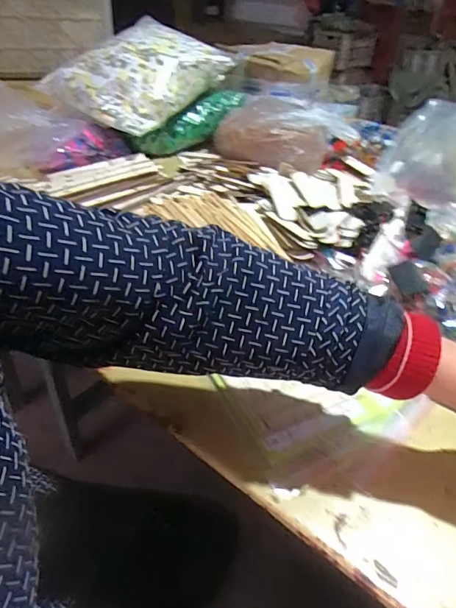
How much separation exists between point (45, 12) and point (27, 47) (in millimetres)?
135

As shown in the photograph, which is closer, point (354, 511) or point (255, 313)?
point (255, 313)

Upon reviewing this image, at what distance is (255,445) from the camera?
0.396 meters

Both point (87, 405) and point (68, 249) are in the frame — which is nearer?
point (68, 249)

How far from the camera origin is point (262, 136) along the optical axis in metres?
0.883

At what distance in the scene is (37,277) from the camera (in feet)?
0.801

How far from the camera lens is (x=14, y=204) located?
0.243 m

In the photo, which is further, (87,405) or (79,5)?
(79,5)

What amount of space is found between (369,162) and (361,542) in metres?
0.871

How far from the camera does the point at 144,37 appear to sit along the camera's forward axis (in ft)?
2.953

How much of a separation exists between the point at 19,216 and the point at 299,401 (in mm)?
315

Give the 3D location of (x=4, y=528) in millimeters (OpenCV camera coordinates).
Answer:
(-117, 117, 222)

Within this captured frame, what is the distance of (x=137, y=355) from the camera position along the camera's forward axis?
12.19 inches

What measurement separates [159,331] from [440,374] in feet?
0.707

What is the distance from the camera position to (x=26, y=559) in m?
0.238

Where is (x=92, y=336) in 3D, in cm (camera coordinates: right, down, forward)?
(-9.3, 2.2, 29.1)

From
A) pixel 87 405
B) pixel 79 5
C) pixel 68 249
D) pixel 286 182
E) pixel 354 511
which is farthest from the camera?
pixel 79 5

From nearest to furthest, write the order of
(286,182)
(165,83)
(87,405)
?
(286,182) → (165,83) → (87,405)

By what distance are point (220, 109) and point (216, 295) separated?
0.808m

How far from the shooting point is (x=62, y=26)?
1.412 metres

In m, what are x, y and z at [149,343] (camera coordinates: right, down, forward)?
(-0.056, 0.028, 0.302)

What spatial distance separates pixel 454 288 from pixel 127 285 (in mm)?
430

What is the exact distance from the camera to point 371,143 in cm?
102.2
